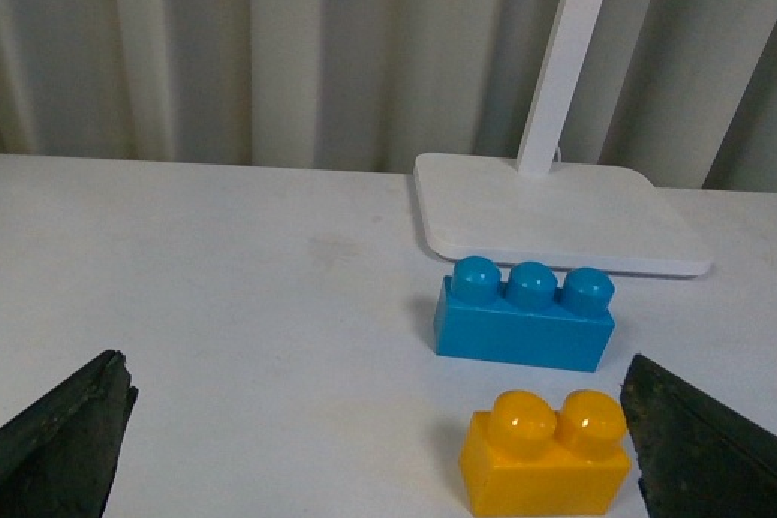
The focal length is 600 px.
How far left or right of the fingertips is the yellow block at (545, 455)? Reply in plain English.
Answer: 3.5 inches to the right.
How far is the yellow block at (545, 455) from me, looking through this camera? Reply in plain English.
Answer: I'd estimate 10.0 inches.
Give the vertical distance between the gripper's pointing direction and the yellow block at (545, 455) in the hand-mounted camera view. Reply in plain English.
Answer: 5.2 inches down.
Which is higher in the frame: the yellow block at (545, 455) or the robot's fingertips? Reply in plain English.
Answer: In the frame, the robot's fingertips appear higher than the yellow block at (545, 455).
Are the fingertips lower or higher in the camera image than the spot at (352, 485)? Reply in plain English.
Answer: The fingertips are higher in the camera image.
